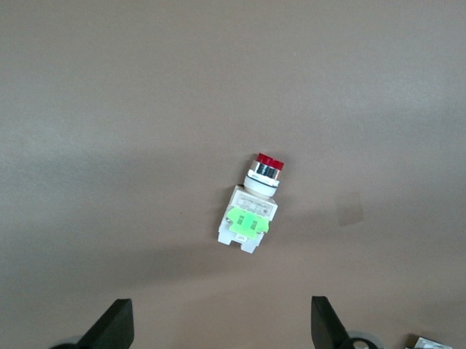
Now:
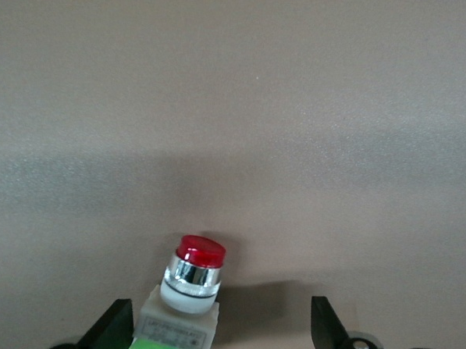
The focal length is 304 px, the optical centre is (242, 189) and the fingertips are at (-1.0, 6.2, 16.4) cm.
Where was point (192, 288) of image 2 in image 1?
[265, 179]
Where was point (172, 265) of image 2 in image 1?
[253, 166]
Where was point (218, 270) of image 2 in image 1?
[280, 172]
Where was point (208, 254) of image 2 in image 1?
[275, 162]
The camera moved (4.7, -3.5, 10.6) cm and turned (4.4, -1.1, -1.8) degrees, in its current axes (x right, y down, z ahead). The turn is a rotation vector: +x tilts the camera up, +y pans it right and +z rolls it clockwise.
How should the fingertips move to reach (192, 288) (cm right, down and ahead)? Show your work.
Match in image 1: (265, 179)
Lens distortion: small
With the camera's turn undone = (265, 179) rotated by (-4.4, 1.1, 1.8) degrees = (271, 203)
Parallax in y = 203 − 288 = -85 px
Pixels from centre = 203 − 189 = 14 px
Depth = (focal length × move down − pixels from centre × move ahead) / parallax = (304 × (-3.5) − 14 × 10.6) / (-85) = (-1064 − 148.4) / (-85) = -1212.4 / (-85) = 14.3 cm
Right of the camera = (x − centre x) × depth / focal length = (192 − 242) × 14.3 / 304 = -2.4 cm
Down from the camera = (y − centre y) × depth / focal length = (288 − 189) × 14.3 / 304 = 4.7 cm
From the fingertips = (right, down, depth) − fingertips = (-2.4, 4.7, 14.3) − (-1.0, 6.2, 16.4) = (-1.4, -1.5, -2.1) cm
Between the fingers? no
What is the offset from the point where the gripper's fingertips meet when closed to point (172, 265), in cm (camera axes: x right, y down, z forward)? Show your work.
Match in image 1: (253, 166)
Lens distortion: small
With the camera's turn undone = (253, 166) rotated by (-4.4, 1.1, 1.8) degrees = (259, 190)
Parallax in x = 259 − 172 = 87 px
Pixels from centre = 259 − 242 = 17 px
Depth = (focal length × move right − pixels from centre × move ahead) / parallax = (304 × 4.7 − 17 × 10.6) / 87 = (1428.8 − 180.2) / 87 = 1248.6 / 87 = 14.4 cm
Right of the camera = (x − centre x) × depth / focal length = (172 − 242) × 14.4 / 304 = -3.3 cm
Down from the camera = (y − centre y) × depth / focal length = (265 − 189) × 14.4 / 304 = 3.6 cm
From the fingertips = (right, down, depth) − fingertips = (-3.3, 3.6, 14.4) − (-1.0, 6.2, 16.4) = (-2.3, -2.6, -2.0) cm
Between the fingers? no
